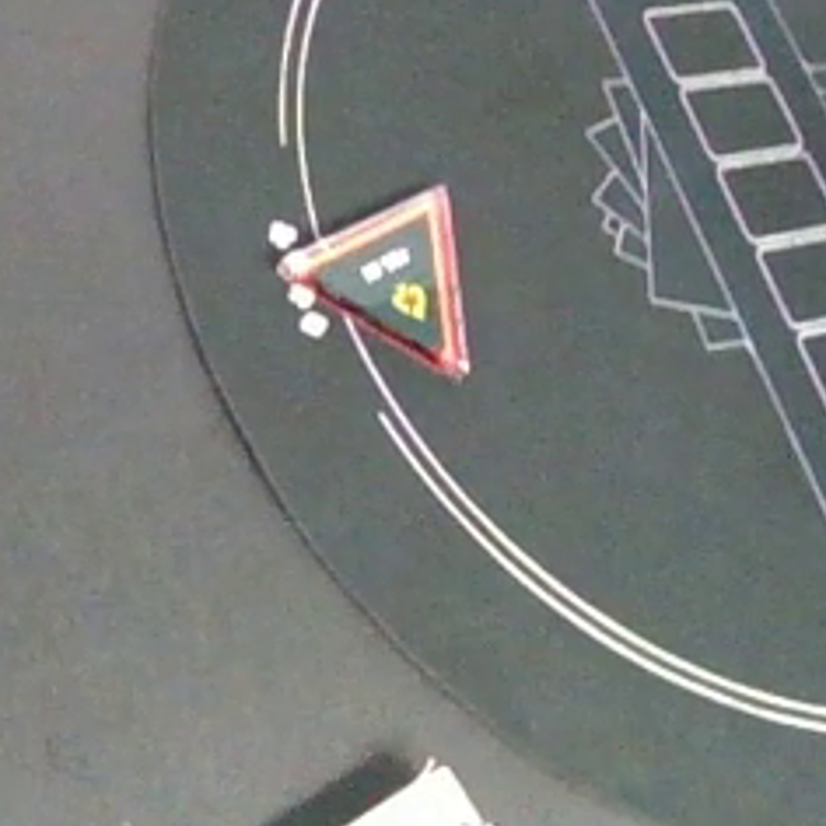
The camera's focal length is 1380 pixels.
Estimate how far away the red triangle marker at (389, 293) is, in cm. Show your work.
Physical span ≈ 5.1 cm
Edges: (357, 220), (419, 358)
Span in pixels = √((419 - 357)² + (358 - 220)²) = 151 px
Depth = focal length · physical span / span in pixels = 1380 · 5.1 / 151 = 46.6 cm
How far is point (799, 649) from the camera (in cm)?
44.5
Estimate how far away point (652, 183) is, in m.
0.508
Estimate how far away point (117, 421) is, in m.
0.418
